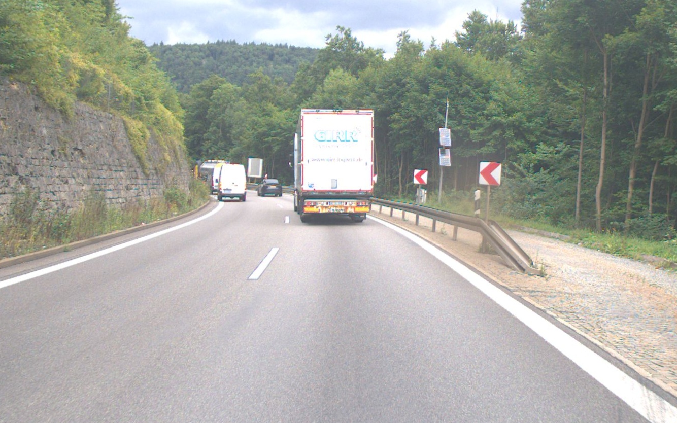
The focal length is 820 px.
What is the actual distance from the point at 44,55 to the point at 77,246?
6.00 m

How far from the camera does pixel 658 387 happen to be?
245 inches

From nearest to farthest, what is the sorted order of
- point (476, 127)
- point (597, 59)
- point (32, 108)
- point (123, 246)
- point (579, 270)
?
point (579, 270) < point (123, 246) < point (32, 108) < point (597, 59) < point (476, 127)

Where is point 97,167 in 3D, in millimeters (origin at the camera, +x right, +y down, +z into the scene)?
(-7614, -1327, 26353)

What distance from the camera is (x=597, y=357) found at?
7.22m

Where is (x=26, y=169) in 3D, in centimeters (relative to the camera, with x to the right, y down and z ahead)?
(-738, -95, 1985)

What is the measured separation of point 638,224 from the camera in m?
31.1

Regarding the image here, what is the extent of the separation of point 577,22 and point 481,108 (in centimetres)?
3218

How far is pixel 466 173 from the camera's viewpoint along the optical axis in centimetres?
7230

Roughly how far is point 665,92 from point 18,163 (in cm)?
2261

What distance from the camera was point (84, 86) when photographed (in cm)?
2893

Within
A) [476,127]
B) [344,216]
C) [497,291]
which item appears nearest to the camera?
[497,291]

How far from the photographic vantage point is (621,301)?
12142 mm

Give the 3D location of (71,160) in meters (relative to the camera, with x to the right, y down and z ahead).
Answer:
(-7.56, -1.41, 23.73)

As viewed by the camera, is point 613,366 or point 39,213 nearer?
point 613,366

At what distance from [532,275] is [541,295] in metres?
2.80

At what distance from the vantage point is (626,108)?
37342 millimetres

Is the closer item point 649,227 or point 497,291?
point 497,291

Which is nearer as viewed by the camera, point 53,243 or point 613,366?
point 613,366

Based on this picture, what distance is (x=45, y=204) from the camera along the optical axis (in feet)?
67.5

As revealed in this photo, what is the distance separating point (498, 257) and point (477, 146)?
5291 cm

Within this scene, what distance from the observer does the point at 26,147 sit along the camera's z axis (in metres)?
20.2

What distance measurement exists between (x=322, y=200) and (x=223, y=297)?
17.2 metres
